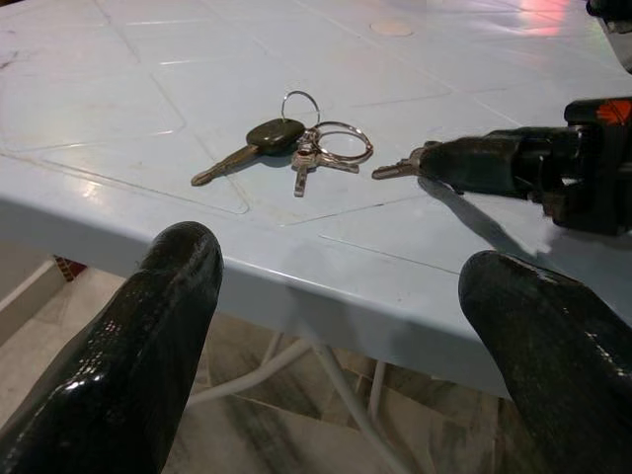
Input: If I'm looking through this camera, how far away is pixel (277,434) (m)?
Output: It's 0.83 m away.
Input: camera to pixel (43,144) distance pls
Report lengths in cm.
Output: It's roughly 24 cm from the lens.
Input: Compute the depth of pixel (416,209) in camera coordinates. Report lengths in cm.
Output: Depth: 22 cm.
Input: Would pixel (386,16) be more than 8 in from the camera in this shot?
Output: yep
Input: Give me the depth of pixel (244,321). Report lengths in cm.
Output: Around 19 cm.
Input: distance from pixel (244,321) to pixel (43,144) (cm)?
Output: ~17 cm
